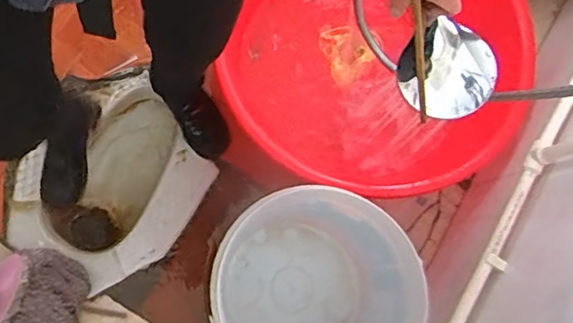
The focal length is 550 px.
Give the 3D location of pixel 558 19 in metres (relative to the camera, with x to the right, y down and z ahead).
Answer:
(0.613, -0.329, 1.339)

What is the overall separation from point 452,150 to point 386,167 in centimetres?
13.0

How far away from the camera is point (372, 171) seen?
116.4cm

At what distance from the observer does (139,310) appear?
1059 mm

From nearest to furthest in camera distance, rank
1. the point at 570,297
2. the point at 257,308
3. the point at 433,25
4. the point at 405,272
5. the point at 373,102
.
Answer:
the point at 433,25
the point at 570,297
the point at 405,272
the point at 257,308
the point at 373,102

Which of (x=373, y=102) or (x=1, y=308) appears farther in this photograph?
(x=373, y=102)

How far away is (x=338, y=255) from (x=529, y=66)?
520mm

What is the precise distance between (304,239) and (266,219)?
8.6cm

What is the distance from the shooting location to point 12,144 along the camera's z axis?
1.999ft

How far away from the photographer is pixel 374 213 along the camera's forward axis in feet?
2.933

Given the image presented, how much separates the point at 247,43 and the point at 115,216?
48.6 cm

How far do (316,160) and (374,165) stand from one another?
127mm

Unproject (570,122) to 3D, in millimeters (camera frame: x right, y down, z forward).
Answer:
(452, -67, 960)

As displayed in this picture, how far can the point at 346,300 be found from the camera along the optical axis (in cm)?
111.4

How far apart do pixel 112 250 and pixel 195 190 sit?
20.7 cm

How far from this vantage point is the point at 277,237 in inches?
44.95

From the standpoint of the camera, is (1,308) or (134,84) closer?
(1,308)

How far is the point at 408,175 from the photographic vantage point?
3.859 feet

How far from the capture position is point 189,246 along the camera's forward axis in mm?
1112

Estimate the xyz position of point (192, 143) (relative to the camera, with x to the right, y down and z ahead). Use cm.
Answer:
(-20.2, -3.8, 114.2)

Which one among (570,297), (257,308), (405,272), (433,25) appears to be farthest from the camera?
(257,308)

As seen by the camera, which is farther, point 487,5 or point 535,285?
point 487,5

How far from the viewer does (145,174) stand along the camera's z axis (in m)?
1.219
